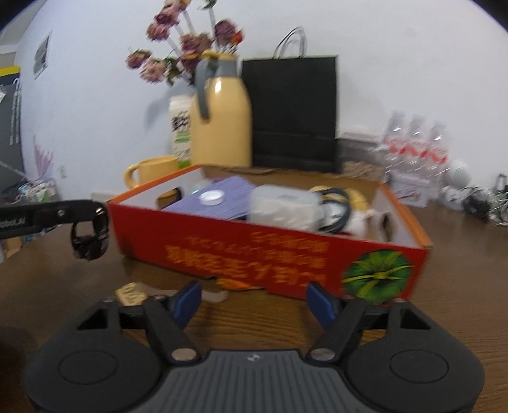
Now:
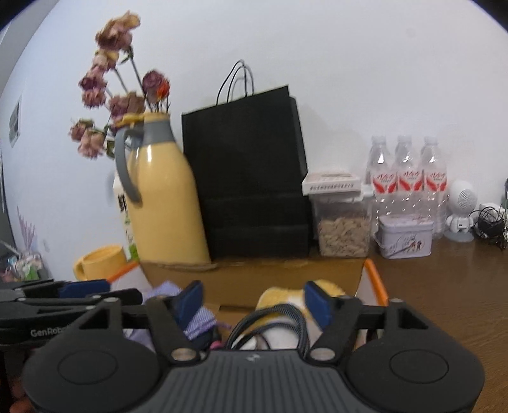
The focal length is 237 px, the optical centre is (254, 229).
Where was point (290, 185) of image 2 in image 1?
[326, 130]
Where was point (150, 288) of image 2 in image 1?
[207, 187]
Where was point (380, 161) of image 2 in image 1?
[396, 129]
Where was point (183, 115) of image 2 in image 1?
[244, 61]
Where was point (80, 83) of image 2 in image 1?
[155, 17]
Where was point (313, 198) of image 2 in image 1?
[343, 143]
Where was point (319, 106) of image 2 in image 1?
[355, 76]
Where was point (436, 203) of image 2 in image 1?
[435, 172]
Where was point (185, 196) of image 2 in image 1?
[244, 122]
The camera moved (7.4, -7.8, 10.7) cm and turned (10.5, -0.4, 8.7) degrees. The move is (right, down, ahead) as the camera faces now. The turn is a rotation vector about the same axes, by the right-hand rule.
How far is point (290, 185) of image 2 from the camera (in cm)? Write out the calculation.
Match in image 1: (326, 130)
Lens distortion: too large to triangulate
Depth by eye ~ 42.3 cm
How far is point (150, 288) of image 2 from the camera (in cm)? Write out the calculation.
Match in image 1: (207, 187)
Lens distortion: too large to triangulate
Depth by eye ~ 34.2 cm
